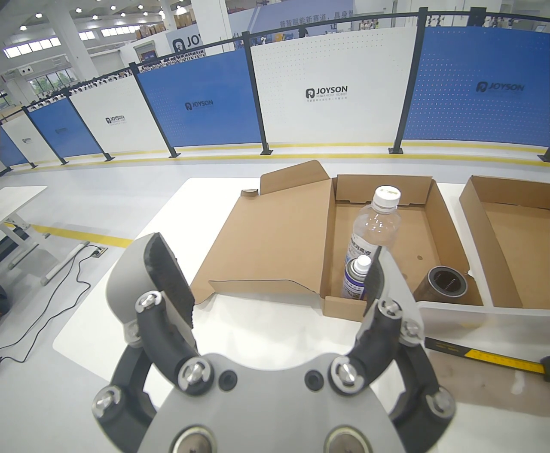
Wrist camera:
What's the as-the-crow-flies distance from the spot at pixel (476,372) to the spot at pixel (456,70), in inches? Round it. My estimate is 95 in.
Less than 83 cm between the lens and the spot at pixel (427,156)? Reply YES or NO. NO
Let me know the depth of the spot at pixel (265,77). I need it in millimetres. That's 2016 mm.
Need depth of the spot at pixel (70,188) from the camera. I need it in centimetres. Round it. Roughly 279 cm.
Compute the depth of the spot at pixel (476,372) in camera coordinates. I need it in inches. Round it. Its depth is about 10 in.
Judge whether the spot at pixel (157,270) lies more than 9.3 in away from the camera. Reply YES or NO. NO
